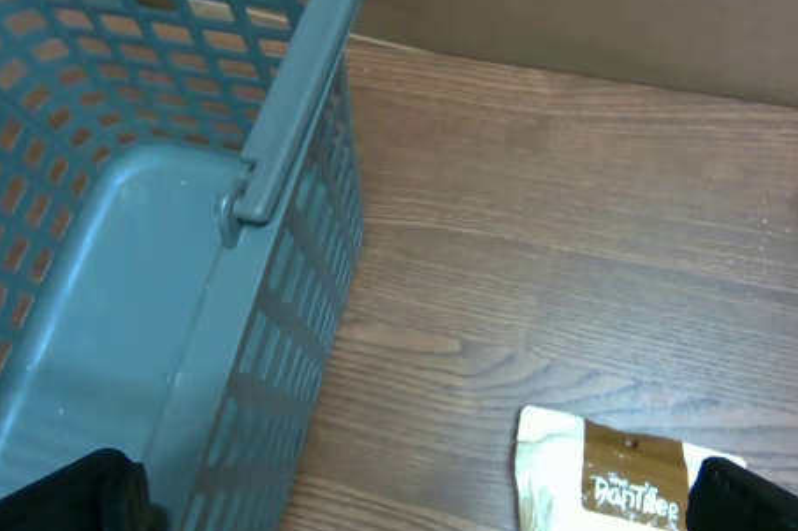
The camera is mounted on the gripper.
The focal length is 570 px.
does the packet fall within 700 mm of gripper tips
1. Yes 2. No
1
